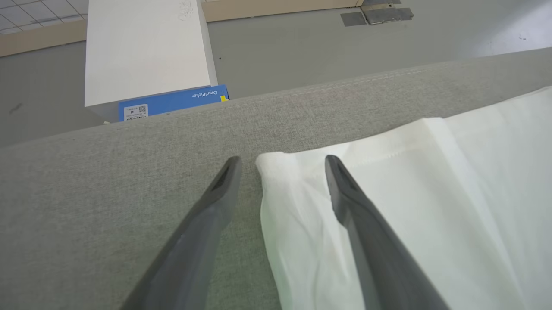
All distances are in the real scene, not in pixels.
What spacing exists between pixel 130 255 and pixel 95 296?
0.023 meters

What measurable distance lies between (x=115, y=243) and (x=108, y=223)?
0.012 m

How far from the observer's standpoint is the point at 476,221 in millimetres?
115

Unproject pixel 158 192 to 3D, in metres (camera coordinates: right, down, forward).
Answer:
(-0.064, 0.026, 0.117)

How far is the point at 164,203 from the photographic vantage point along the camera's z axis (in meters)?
0.115

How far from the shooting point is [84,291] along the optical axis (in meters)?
0.096

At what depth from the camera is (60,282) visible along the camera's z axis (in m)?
0.096

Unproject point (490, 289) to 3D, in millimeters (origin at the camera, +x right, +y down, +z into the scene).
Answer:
(114, 76, 105)

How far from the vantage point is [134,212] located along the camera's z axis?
11.2 cm

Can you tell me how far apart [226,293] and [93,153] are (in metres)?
0.113

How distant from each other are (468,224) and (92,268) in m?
0.199

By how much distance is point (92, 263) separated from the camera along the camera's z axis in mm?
100

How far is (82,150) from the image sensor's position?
127 millimetres

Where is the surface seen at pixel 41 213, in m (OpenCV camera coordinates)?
(-0.123, 0.036, 0.106)

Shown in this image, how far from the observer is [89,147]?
129mm

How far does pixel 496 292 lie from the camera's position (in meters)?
0.105

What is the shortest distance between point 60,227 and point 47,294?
0.102ft
